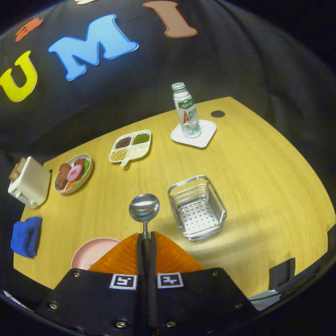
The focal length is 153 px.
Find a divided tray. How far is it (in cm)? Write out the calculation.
Location: (130, 146)
Edge pixels: (108, 158), (151, 136)
Span in pixels = √((151 − 108)² + (158 − 136)²) = 48 px
True span ≈ 17.4 cm
Depth = focal length × true span / span in pixels = 153 × 17.4 / 48 = 55.5 cm
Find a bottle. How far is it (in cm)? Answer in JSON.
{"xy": [186, 111], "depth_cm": 37.4}
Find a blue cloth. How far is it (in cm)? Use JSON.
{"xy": [26, 236], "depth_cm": 34.0}
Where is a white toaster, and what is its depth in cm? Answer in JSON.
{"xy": [29, 182], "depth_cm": 46.7}
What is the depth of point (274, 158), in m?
0.278
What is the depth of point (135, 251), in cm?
10.5
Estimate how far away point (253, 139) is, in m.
0.350
